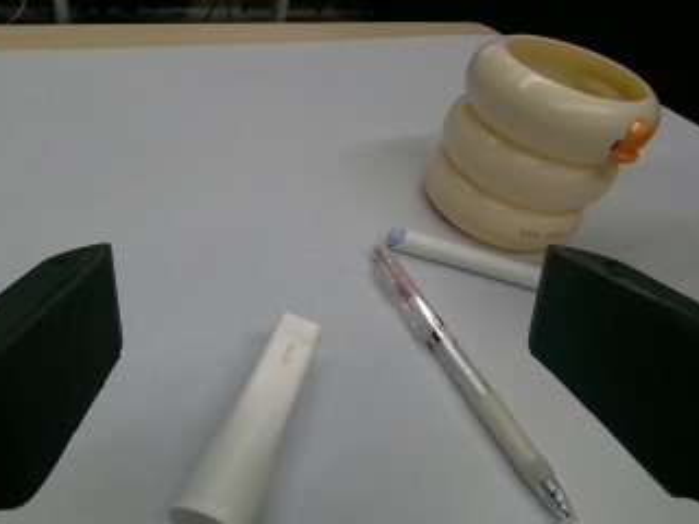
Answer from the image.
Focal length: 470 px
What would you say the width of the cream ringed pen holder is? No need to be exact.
0.10 m
